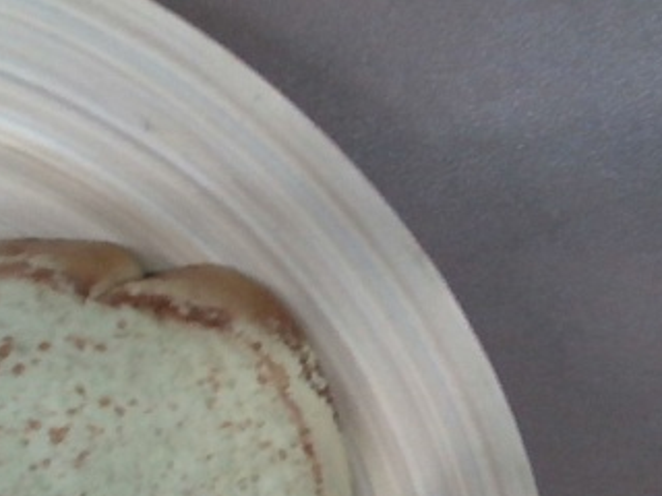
- How far is the plate seen at (x=327, y=296) away from the point at (x=584, y=350)? Give it in inches. Answer in JSON.
- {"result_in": 2.9}
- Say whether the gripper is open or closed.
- Can't tell; no gripper is visible.
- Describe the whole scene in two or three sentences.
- A pale, round plate with fine curved streaks sits on a plain greyish surface. On it, at the lower left, is what looks like a piece of bread with a brown crust and a pale, speckled face. Both the plate and the bread are only partly in view.
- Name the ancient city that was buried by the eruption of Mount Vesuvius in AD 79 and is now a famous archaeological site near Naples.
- Pompeii
- Find the distance between the plate seen at (x=327, y=296) and the camera. Give it in inches. Answer in JSON.
- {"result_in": 5.9}
